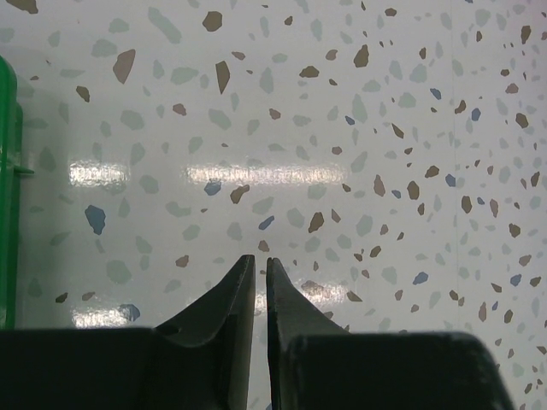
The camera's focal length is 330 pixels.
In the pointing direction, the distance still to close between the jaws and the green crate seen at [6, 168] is 5.2 cm.
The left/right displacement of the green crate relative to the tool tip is 13.6 cm left.
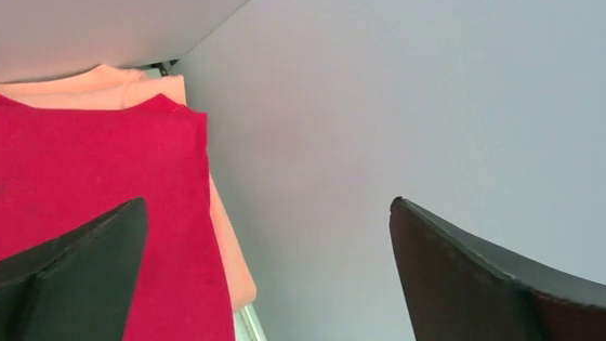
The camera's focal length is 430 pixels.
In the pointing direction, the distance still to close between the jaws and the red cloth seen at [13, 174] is 7.9 cm.
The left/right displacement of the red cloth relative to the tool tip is 16.0 cm left.
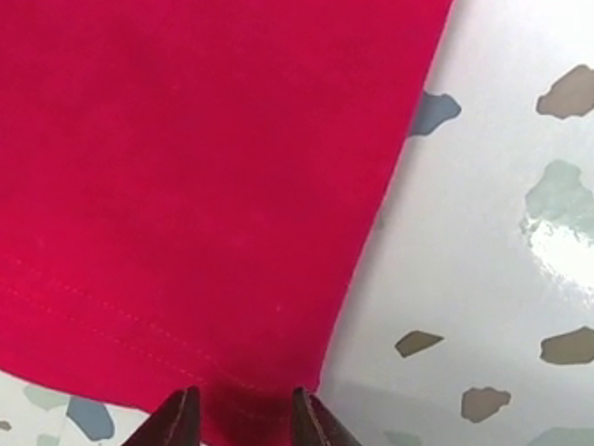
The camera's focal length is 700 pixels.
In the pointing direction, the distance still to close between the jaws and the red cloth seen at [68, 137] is 4.1 cm.
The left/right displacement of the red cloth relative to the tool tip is 3.6 cm left.
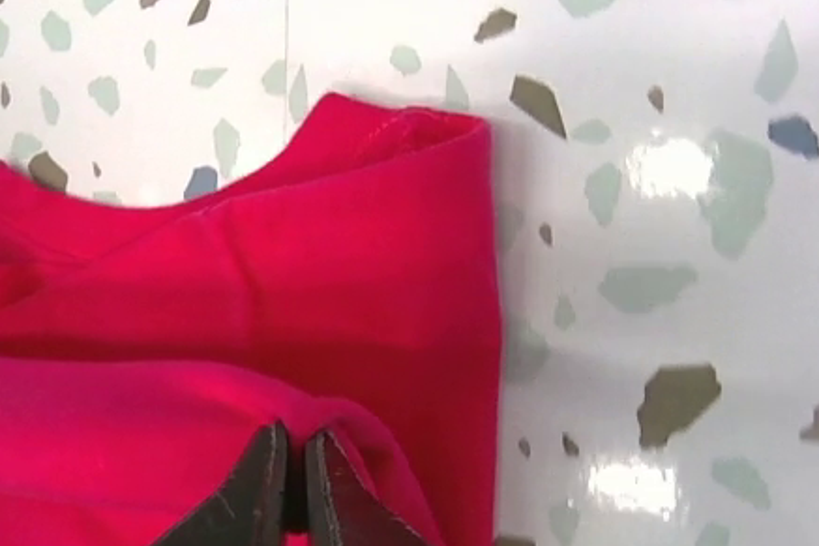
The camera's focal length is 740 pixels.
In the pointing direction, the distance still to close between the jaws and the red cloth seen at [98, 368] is 5.3 cm.
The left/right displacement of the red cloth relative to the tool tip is 5.9 cm left.
